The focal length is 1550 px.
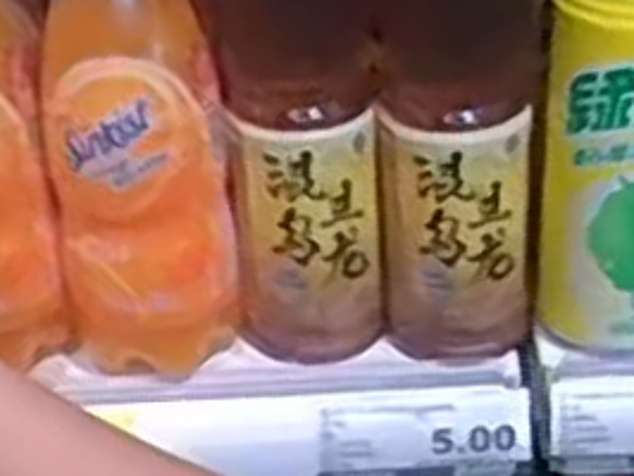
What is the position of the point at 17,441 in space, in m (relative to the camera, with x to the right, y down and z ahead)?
(-0.091, 0.062, 0.481)

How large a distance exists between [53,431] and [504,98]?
217 millimetres

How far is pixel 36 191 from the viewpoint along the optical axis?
0.622 m

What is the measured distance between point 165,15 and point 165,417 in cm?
16.2

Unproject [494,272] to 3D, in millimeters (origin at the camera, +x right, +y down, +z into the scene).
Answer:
(72, 14, 623)

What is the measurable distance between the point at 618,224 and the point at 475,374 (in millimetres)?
88

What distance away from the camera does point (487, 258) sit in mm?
617

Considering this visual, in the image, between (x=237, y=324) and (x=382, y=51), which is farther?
(x=237, y=324)

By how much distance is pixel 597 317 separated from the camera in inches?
24.62

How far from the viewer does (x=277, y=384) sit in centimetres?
64.1

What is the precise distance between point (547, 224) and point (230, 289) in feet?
0.436

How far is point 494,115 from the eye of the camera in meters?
0.595

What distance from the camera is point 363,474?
2.103 ft

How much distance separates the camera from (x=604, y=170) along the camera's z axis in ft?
1.929

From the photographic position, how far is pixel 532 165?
0.606m

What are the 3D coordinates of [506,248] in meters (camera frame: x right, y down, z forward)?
(0.076, 0.004, 0.618)

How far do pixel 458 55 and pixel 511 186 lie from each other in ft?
0.181

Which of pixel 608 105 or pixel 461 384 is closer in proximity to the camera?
pixel 608 105

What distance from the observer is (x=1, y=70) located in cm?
60.9

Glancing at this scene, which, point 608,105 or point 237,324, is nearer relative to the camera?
point 608,105

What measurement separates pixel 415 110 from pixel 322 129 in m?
0.037
